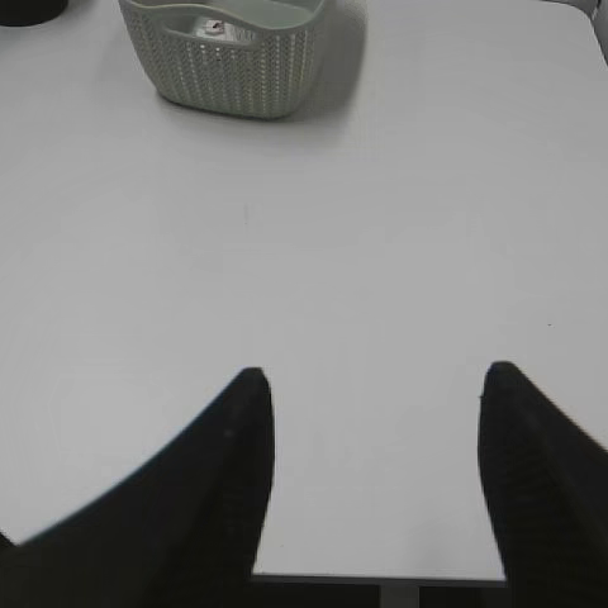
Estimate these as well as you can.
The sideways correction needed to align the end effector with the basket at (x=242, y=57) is 92mm left.
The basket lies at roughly 443mm from the camera.
